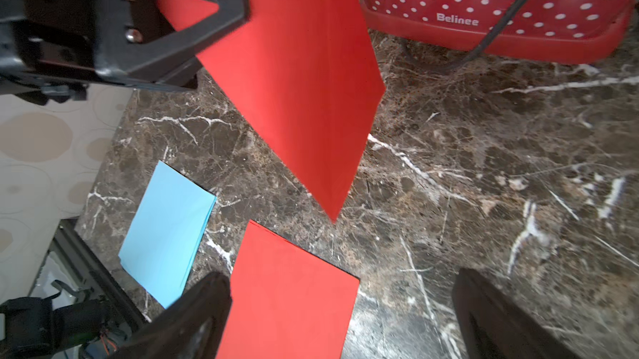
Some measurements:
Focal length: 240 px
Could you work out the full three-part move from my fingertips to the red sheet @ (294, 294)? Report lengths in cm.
6.4 centimetres to the left, then 21.8 centimetres down, then 13.9 centimetres forward
